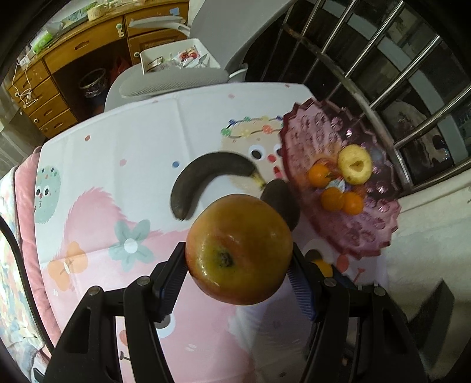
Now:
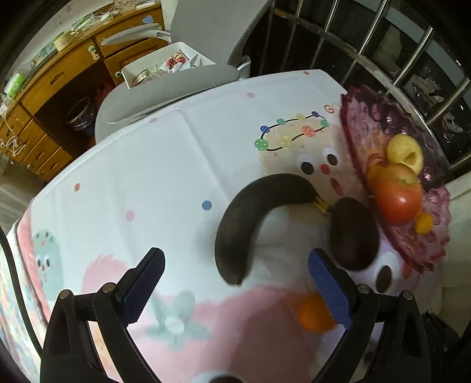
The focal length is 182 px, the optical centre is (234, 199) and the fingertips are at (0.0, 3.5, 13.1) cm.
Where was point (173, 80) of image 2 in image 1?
[178, 73]
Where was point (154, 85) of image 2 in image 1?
[162, 74]
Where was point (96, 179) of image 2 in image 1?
[103, 135]
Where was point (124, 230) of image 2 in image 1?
[115, 172]
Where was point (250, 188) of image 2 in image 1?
[204, 157]
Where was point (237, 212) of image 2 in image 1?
[191, 168]
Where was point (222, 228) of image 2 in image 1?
[179, 177]
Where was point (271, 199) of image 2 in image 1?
[218, 165]
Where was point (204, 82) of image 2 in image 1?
[200, 80]
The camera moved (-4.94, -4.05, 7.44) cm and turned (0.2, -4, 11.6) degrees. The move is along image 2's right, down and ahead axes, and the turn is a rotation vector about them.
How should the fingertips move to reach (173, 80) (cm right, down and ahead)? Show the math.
Same point in image 1: (178, 73)
Lens distortion: too large to triangulate
Depth by eye: about 21.8 cm
Right of the camera: about -9.1 cm
Down from the camera: about -17.9 cm
Offset = (right, down, depth) - fingertips = (-9.1, -17.9, 21.8) - (0.0, 3.5, 13.1) = (-9.1, -21.4, 8.7) cm
Would the fingertips close on that exact spot? no
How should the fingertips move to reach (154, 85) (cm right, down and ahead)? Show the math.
Same point in image 1: (162, 74)
Lens distortion: too large to triangulate
Depth by eye: about 20.9 cm
Right of the camera: about -11.8 cm
Down from the camera: about -16.8 cm
Offset = (right, down, depth) - fingertips = (-11.8, -16.8, 20.9) - (0.0, 3.5, 13.1) = (-11.8, -20.3, 7.8) cm
Would the fingertips close on that exact spot? no
